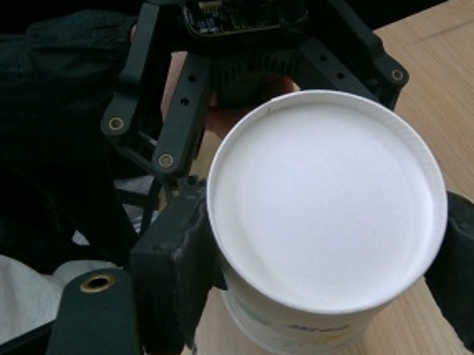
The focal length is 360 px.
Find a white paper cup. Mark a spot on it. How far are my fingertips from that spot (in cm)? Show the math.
Where the fingertips would meet: pixel (314, 215), depth ≈ 11.2 cm
White paper cup: pixel (328, 199), depth ≈ 8.4 cm
Ahead = object depth - fingertip depth = 8.4 - 11.2 = -2.8 cm
Right of the fingertips ≈ 0.1 cm
Down from the fingertips ≈ -0.5 cm
Distance = sqrt(ahead^2 + right^2 + down^2) = sqrt((-2.8)^2 + 0.1^2 + (-0.5)^2) = 2.8 cm
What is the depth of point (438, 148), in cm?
29.1
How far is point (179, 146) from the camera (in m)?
0.131
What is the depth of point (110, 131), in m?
0.130
